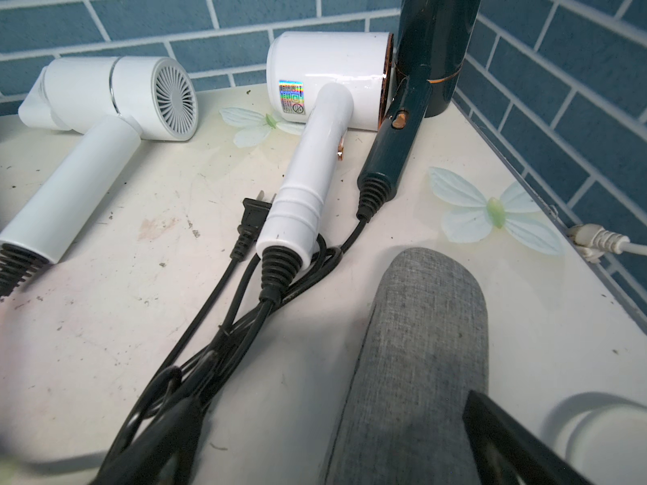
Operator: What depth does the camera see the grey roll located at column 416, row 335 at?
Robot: 0.126 m.
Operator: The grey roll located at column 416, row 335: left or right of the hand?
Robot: Right.
